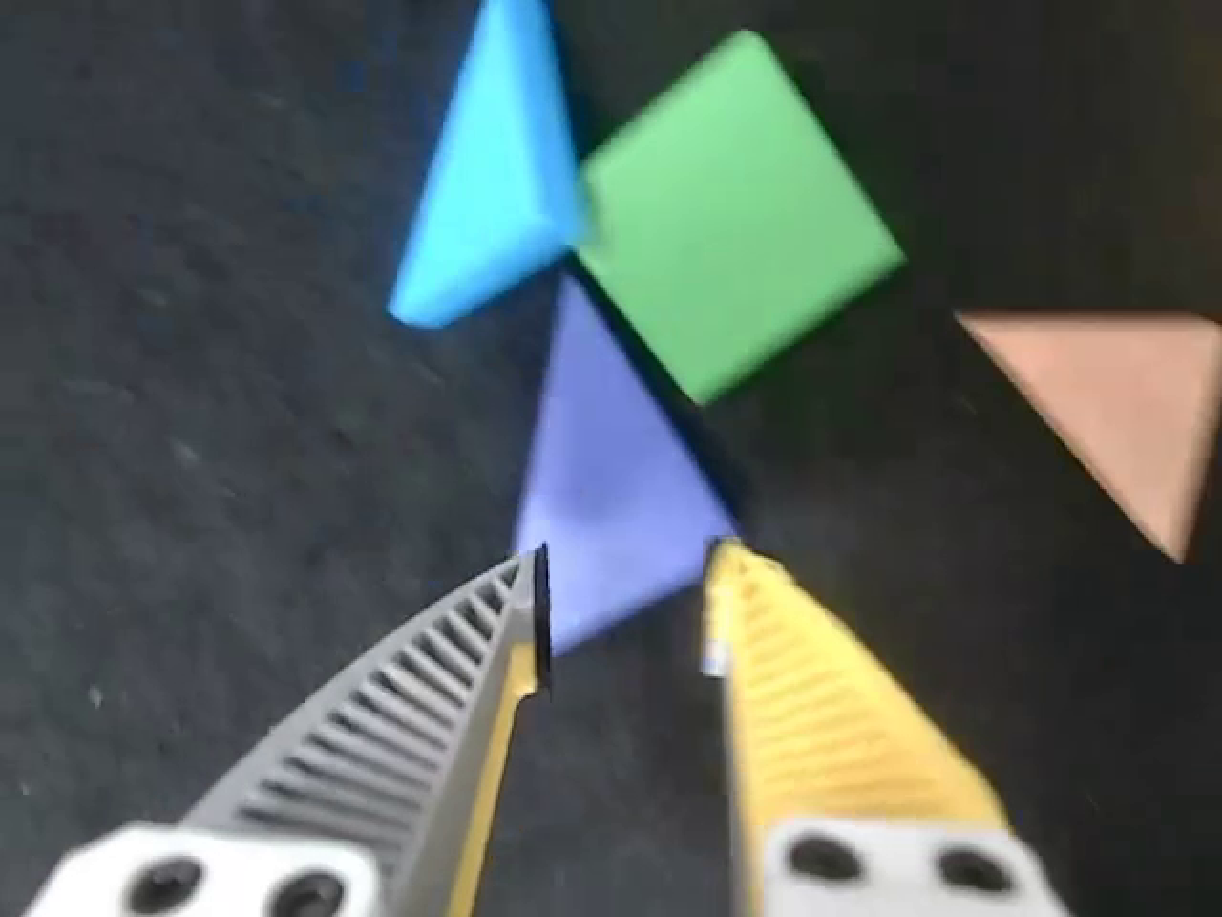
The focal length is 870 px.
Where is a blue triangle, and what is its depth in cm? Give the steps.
Location: (487, 174)
Edges: (471, 309), (555, 43)
Size in the image = √((555 - 471)² + (309 - 43)²) = 279 px
Actual size ≈ 3.8 cm
Depth = focal length × actual size / size in the image = 870 × 3.8 / 279 = 11.8 cm
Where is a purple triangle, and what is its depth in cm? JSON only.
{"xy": [611, 478], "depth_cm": 13.3}
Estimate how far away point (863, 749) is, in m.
0.091
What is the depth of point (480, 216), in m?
0.116
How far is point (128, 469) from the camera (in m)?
0.147
